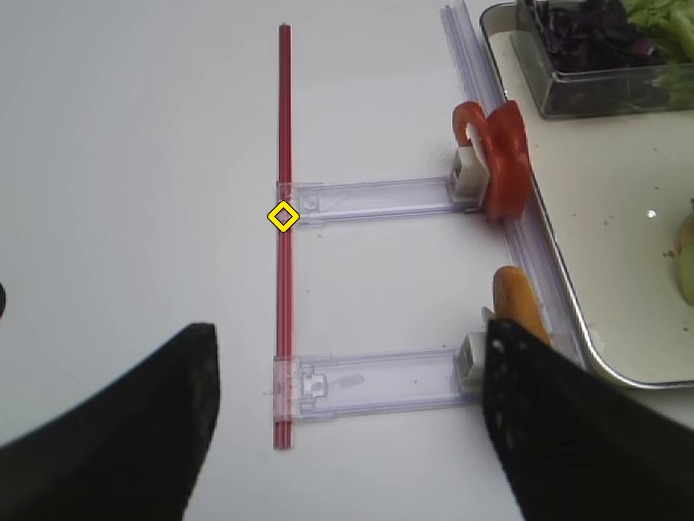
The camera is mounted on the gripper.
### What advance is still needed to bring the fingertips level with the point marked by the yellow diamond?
Along the gripper's pointing direction, the point marked by the yellow diamond lies ahead of the fingertips by 23.2 cm.

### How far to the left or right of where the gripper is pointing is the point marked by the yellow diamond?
The left/right gap between the gripper fingers and the point marked by the yellow diamond measures 4.2 cm left.

